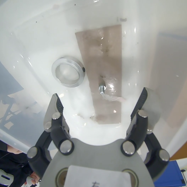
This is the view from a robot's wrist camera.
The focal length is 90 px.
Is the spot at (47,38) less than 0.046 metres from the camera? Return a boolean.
False
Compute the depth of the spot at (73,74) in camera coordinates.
I'd estimate 14.2 centimetres.
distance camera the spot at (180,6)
It's 7.8 centimetres away.
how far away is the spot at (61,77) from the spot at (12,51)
Straight line: 8.8 centimetres.
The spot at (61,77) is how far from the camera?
Roughly 14.4 centimetres.
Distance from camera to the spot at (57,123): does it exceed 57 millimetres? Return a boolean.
True
